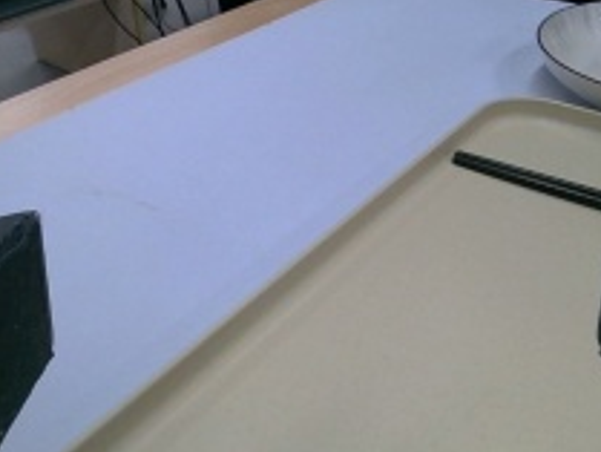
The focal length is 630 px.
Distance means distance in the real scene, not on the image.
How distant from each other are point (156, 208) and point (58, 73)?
1850 millimetres

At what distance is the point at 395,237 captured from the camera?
29.1 centimetres

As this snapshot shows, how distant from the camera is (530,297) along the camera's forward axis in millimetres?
261

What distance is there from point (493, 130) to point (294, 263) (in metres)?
0.170

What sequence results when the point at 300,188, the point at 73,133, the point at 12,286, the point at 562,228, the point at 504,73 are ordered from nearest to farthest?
the point at 12,286, the point at 562,228, the point at 300,188, the point at 73,133, the point at 504,73

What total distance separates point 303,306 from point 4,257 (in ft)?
0.611

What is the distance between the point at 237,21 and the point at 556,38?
28.6cm

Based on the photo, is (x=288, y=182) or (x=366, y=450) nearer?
(x=366, y=450)

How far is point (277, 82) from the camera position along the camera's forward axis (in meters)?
0.431

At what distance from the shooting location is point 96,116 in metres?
0.398

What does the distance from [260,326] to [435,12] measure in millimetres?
387

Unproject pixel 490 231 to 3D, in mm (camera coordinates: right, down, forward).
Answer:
(87, 2, 295)

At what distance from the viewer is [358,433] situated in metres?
0.211

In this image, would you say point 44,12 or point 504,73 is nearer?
point 504,73

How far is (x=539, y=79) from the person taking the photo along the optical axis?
427 mm

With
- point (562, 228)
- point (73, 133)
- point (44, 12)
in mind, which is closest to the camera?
point (562, 228)

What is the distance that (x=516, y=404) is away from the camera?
8.68 inches

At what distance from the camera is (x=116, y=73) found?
0.485 m

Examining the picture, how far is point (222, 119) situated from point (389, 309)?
7.38 inches

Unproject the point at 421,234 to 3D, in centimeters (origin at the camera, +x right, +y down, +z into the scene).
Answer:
(5.5, 0.4, 29.4)

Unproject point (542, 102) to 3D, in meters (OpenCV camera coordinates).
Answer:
(0.141, -0.073, 0.374)

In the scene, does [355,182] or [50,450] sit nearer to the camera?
[50,450]

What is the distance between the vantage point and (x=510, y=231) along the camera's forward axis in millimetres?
294
